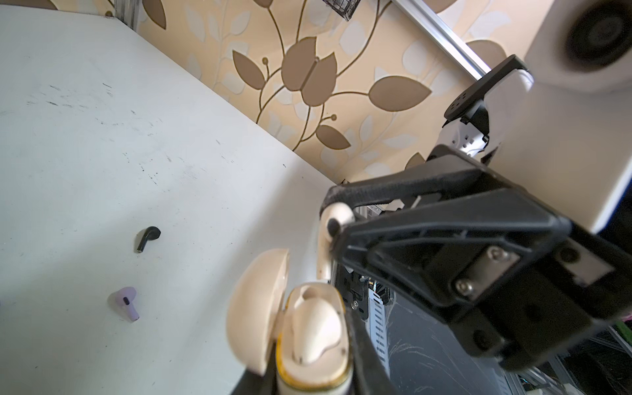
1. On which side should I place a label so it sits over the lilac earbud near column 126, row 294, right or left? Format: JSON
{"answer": "left"}
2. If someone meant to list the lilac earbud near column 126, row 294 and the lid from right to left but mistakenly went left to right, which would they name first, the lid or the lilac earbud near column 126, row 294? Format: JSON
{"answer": "the lilac earbud"}
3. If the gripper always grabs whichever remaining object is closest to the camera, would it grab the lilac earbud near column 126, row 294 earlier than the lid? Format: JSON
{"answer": "no"}
